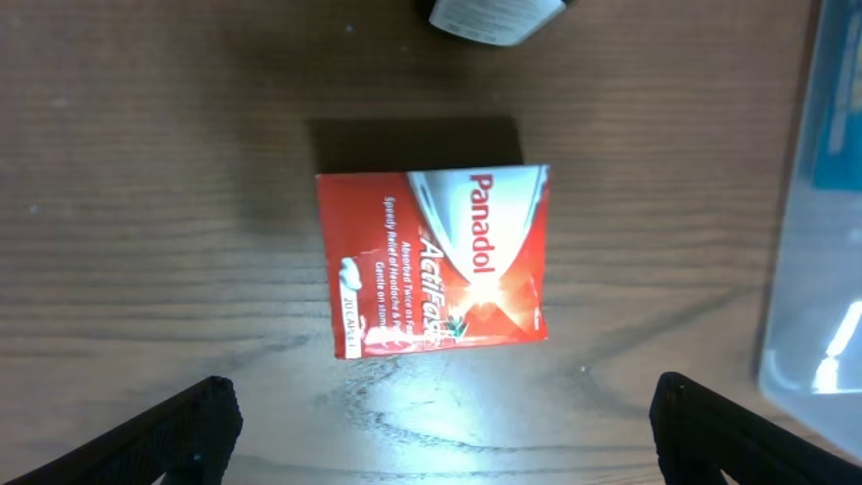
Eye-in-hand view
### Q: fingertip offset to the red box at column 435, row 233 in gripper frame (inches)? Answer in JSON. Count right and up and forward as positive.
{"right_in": 0, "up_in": 0, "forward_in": 3}

